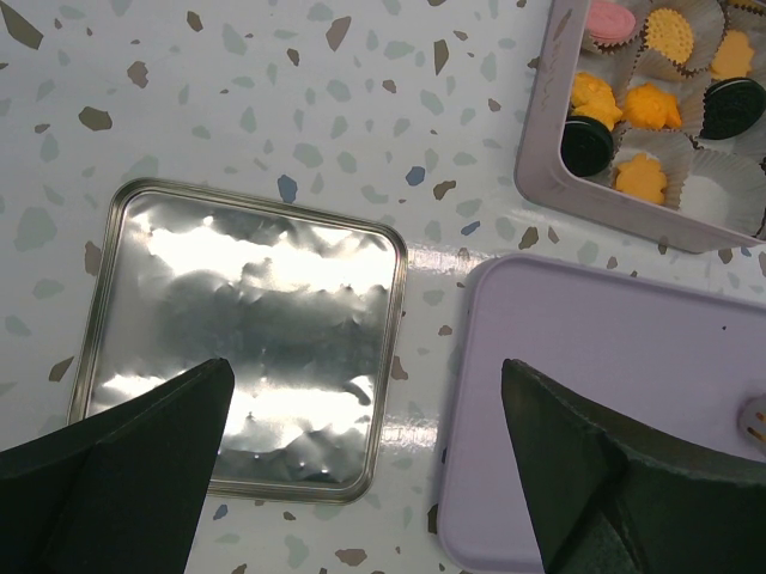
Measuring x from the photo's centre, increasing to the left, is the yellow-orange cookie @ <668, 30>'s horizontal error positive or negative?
negative

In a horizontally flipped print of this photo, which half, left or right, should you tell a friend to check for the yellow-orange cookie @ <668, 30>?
left

